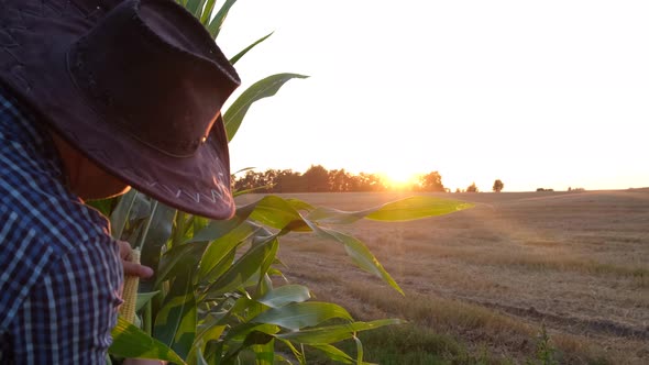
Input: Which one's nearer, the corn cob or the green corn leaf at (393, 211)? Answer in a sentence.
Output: Looking at the corn cob and the green corn leaf at (393, 211), what sits nearer the lens is the corn cob.
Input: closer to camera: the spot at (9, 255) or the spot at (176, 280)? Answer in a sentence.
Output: Out of the spot at (9, 255) and the spot at (176, 280), closest to the camera is the spot at (9, 255).
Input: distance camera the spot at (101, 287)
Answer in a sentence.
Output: From the viewpoint of this photo, the spot at (101, 287) is 120 cm away.
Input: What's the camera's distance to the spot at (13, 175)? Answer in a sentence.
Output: From the viewpoint of this photo, the spot at (13, 175) is 118 cm away.
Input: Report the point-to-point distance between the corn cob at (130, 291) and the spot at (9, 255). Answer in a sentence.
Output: The actual distance between the corn cob at (130, 291) and the spot at (9, 255) is close to 44 cm.
